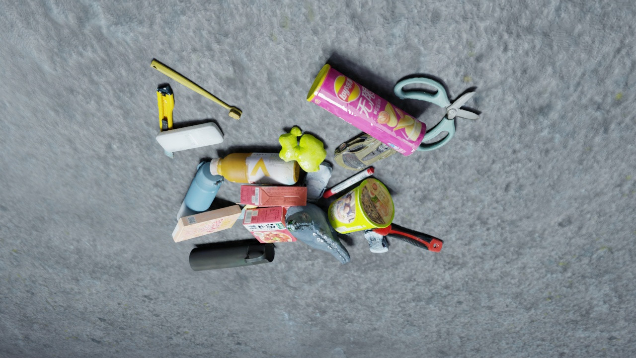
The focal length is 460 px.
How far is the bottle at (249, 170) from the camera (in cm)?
98.1
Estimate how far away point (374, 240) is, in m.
1.154
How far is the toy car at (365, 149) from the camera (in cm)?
91.8
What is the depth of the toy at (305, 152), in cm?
93.0
